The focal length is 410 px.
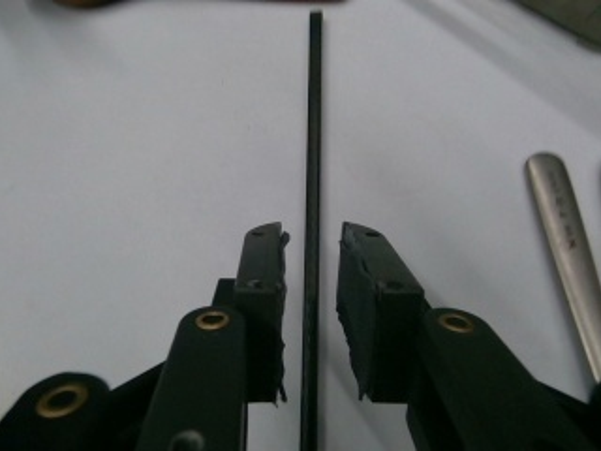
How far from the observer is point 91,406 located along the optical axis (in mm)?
54

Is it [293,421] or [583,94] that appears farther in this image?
[583,94]

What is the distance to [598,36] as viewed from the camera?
0.549 feet

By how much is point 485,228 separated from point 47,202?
0.172 meters

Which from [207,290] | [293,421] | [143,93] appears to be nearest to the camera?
[293,421]

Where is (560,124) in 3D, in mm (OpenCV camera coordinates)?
(96, -37, 158)

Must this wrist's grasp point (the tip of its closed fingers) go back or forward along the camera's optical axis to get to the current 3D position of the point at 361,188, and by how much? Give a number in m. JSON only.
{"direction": "forward", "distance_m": 0.042}

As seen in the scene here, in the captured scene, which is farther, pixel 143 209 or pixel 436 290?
pixel 143 209

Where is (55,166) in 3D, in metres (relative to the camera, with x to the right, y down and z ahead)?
(-0.109, -0.027, 0.174)

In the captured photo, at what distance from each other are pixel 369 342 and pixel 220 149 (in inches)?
4.58

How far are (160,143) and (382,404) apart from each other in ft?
0.436

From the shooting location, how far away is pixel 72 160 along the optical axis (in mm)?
174

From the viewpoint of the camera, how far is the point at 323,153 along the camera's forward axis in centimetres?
16.3

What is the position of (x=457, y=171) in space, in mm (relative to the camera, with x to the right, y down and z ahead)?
(57, -20, 154)

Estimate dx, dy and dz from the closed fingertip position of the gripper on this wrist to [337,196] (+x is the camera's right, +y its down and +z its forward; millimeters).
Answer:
(13, -17, 41)

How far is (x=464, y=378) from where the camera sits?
58mm

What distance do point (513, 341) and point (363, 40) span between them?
0.138 m

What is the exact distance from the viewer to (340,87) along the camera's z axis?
6.96 inches

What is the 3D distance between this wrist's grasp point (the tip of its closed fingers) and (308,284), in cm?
2.9

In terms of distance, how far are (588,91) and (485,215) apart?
6.9cm

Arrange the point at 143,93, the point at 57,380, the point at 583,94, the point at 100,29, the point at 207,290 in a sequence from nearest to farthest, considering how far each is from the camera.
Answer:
1. the point at 57,380
2. the point at 207,290
3. the point at 583,94
4. the point at 143,93
5. the point at 100,29

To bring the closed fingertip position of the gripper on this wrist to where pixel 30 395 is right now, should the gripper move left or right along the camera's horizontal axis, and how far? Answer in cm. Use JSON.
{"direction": "left", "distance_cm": 3.9}

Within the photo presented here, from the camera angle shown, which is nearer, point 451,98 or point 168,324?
point 168,324

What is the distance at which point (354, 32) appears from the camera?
191 mm

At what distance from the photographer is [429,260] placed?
5.51 inches

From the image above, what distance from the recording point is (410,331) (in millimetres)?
74
